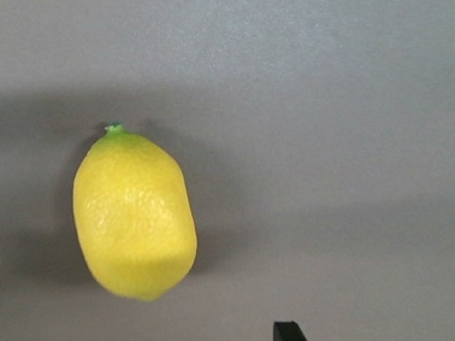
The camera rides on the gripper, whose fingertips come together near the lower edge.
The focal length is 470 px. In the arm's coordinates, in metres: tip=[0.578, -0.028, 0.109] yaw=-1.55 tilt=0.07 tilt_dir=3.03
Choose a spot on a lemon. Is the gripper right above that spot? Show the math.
Lemon: at (135, 216)
Where the gripper would land: (144, 262)
Gap right in the image: about -0.005 m
Gap up in the image: about 0.023 m
Image right, in the arm's axes = (cos(yaw), sin(yaw)) = (cos(-1.55), sin(-1.55)) = (0.021, -1.000)
Image up, in the arm's axes = (-sin(yaw), cos(yaw)) = (1.000, 0.021)
Move = gap right * image right + gap up * image up = -0.005 * (0.021, -1.000) + 0.023 * (1.000, 0.021) = (0.023, 0.005) m
Goal = tip + move = (0.578, -0.028) + (0.023, 0.005) = (0.601, -0.023) m
Length of the move = sqrt(0.023^2 + 0.005^2) = 0.024 m
Lined up (within 0.02 m)? 0.024 >= 0.02, so no
